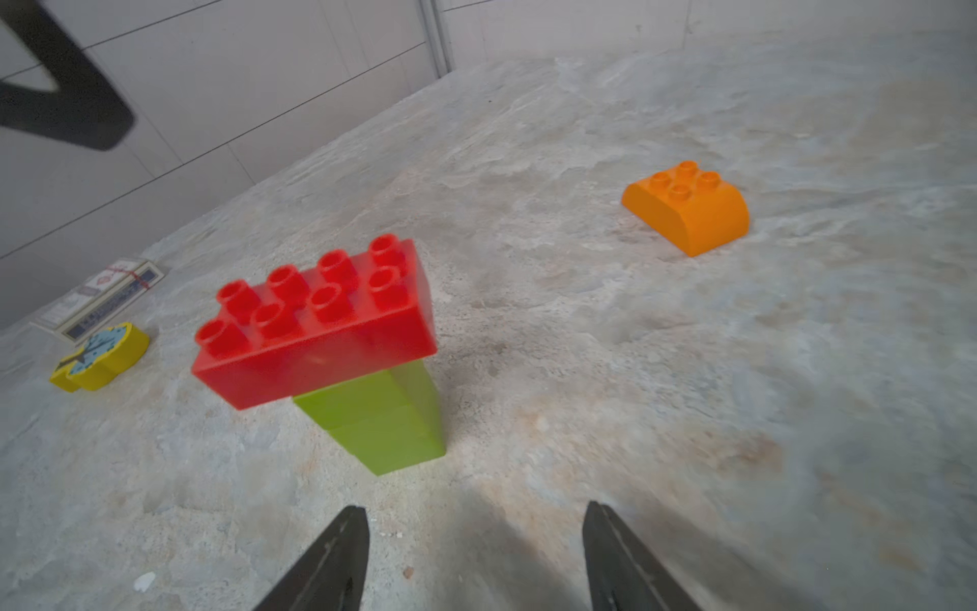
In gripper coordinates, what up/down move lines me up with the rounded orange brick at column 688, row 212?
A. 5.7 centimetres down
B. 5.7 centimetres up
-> B
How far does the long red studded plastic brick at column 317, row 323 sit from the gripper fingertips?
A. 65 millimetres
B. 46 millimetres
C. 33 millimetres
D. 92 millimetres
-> A
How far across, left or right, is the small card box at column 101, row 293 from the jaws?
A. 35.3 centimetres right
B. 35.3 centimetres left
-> B
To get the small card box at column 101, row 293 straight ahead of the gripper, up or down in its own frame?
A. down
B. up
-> A
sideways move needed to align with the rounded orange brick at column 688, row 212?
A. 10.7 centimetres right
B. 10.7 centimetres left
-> A
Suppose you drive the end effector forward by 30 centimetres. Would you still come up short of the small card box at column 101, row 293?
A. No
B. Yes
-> A
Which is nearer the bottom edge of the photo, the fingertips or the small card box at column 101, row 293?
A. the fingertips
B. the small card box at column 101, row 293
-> A
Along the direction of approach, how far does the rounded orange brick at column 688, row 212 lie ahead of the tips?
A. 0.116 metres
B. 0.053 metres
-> A
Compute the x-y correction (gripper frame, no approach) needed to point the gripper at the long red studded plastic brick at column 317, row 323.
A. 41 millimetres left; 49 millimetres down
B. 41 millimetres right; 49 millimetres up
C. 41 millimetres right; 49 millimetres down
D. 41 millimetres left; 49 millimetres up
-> D
